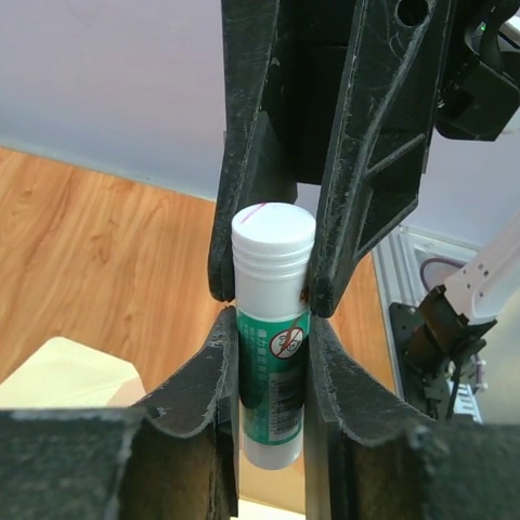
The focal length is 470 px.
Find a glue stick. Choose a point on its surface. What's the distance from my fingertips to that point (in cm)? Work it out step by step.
Where the fingertips would meet: pixel (277, 319), depth ≈ 14.9 cm
Glue stick: pixel (271, 226), depth ≈ 10.4 cm
Forward = object depth − fingertip depth = 10.4 − 14.9 = -4.5 cm
Right of the fingertips ≈ -0.1 cm
Down from the fingertips ≈ -2.6 cm
Total distance = √(forward² + right² + down²) = √((-4.5)² + (-0.1)² + (-2.6)²) = 5.2 cm
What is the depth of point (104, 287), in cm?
60.7
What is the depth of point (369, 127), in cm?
11.8
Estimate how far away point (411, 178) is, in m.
0.156
